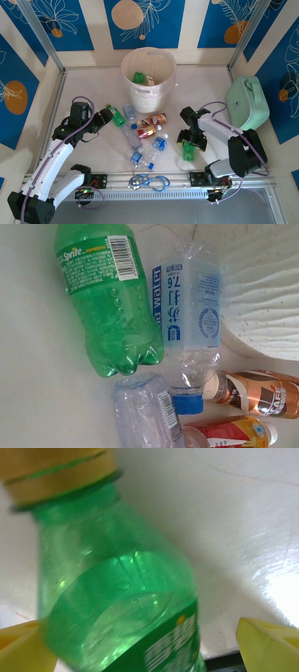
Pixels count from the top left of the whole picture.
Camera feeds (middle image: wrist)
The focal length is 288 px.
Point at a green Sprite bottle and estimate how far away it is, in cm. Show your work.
Location: (108, 298)
Opposite edges: (66, 289), (142, 267)
Apparent size = sqrt((142 - 66)^2 + (289 - 267)^2) = 79 px
Physical size: about 5.8 cm
Depth = focal length * physical size / apparent size = 288 * 5.8 / 79 = 21.1 cm
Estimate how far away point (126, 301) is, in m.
0.209
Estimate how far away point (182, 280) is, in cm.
25.1
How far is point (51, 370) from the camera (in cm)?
22.9
